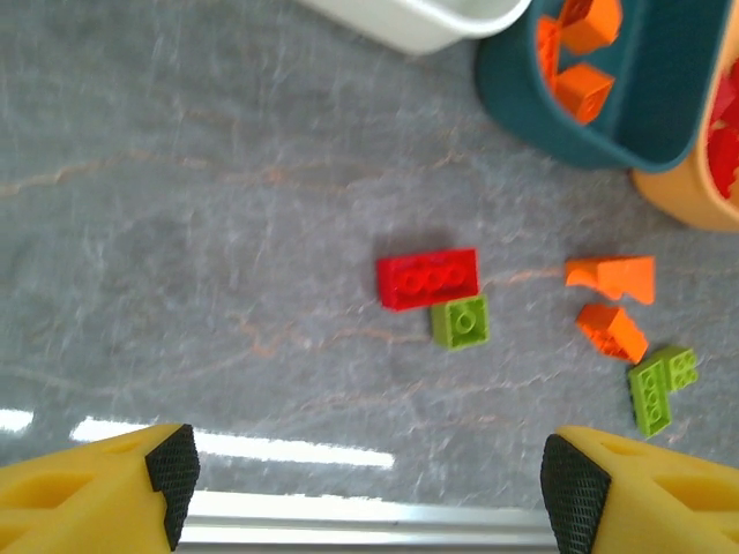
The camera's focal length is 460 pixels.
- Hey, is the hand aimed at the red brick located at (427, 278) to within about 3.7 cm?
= no
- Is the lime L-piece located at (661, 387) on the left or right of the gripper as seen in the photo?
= right
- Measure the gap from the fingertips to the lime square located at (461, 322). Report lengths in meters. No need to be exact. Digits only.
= 0.22
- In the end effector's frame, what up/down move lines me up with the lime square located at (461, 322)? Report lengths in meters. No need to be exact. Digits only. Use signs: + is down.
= 0.09
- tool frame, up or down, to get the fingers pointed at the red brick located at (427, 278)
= down
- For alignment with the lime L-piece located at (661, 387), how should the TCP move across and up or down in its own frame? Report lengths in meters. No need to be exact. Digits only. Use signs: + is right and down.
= 0.26, 0.19
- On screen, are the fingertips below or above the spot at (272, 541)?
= above
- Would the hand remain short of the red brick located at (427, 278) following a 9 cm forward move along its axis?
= yes
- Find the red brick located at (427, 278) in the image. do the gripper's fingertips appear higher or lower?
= lower
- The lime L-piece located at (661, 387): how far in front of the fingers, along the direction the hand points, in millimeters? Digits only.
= 256
